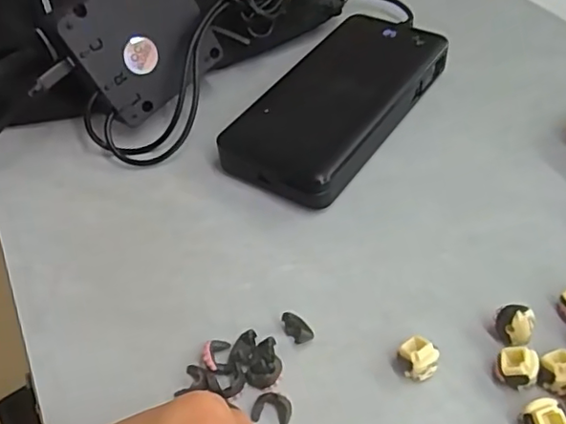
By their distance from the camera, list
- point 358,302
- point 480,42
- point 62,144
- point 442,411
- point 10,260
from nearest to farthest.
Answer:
1. point 442,411
2. point 358,302
3. point 10,260
4. point 62,144
5. point 480,42

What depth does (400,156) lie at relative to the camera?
0.34m

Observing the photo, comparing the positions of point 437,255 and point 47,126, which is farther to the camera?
point 47,126

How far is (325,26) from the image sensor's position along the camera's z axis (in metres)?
0.42

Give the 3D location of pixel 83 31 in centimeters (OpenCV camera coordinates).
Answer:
(-10.8, -9.8, 32.1)

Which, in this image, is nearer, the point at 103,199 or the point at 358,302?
the point at 358,302

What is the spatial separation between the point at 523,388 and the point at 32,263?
243 mm

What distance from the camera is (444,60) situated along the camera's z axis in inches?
15.18

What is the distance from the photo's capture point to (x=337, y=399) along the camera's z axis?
0.25m

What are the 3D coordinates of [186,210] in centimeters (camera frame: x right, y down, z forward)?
(-5.3, -0.1, 32.5)

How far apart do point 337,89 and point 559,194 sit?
0.444ft

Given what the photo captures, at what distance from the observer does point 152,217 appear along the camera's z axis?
1.060 ft

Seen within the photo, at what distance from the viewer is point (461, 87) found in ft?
1.25

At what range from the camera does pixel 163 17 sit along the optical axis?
345 millimetres

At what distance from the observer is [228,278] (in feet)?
0.96

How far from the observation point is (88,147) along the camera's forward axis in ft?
1.21

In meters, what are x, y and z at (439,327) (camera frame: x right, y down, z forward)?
(0.070, 0.052, 0.265)

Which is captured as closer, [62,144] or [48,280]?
[48,280]

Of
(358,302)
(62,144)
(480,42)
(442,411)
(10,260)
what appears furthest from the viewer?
(480,42)

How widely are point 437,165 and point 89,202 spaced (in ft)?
0.65

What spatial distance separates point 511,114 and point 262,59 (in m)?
0.17

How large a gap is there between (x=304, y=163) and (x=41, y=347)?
0.16 metres

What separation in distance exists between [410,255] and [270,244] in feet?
0.23
